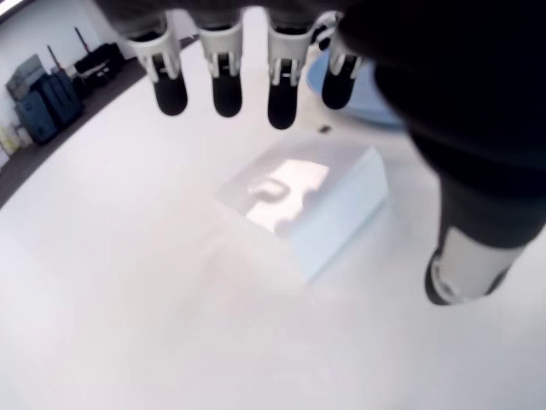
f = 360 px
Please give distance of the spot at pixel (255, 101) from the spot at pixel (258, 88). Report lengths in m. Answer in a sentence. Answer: I get 0.029 m.
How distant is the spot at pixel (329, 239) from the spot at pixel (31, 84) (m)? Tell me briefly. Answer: Close to 4.446 m.
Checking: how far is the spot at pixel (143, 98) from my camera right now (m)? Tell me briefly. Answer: Roughly 0.485 m.
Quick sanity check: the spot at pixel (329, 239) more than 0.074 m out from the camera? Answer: Yes
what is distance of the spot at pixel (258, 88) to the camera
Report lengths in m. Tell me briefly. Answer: Approximately 0.338 m.
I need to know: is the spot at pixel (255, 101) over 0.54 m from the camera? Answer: No
